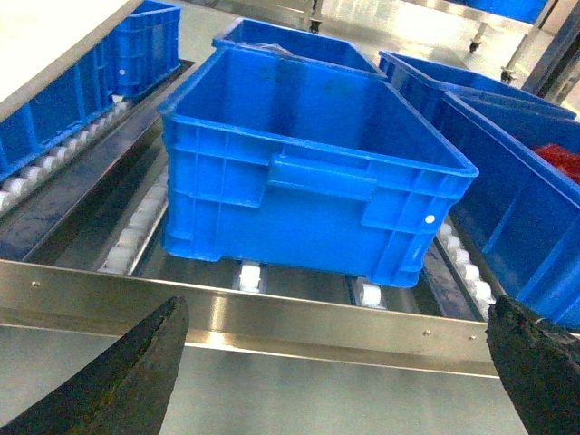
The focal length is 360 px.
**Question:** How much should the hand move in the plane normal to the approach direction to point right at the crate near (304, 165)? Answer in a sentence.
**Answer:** Go 0.2 inches left and 1.9 inches down.

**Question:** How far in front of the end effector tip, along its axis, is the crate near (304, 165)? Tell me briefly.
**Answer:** About 9.4 inches, forward only.

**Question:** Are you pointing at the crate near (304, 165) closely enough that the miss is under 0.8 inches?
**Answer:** No

